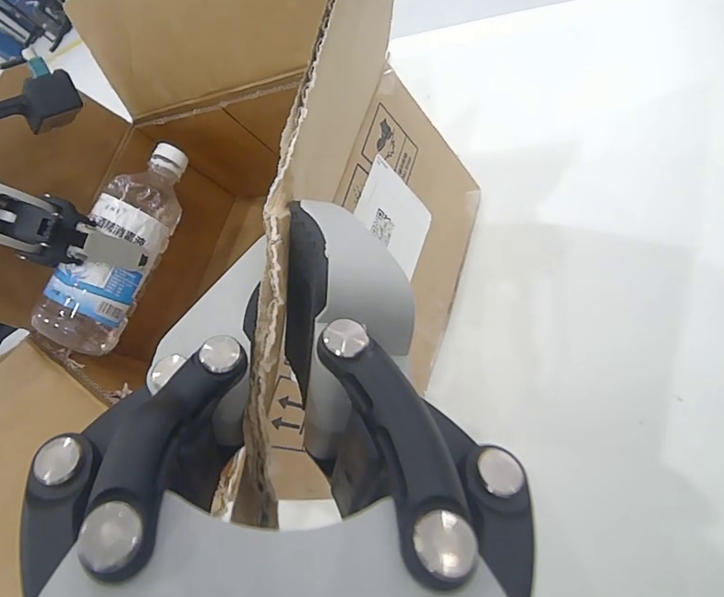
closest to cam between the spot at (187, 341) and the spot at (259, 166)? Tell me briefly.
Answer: Closer: the spot at (187, 341)
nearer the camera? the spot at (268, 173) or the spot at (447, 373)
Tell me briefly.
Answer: The spot at (447, 373) is in front.
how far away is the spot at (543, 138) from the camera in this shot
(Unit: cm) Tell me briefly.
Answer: Looks like 34.9 cm.
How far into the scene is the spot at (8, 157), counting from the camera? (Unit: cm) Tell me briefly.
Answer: That's 31.8 cm.
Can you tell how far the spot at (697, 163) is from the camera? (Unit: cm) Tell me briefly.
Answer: Estimated at 29.0 cm.
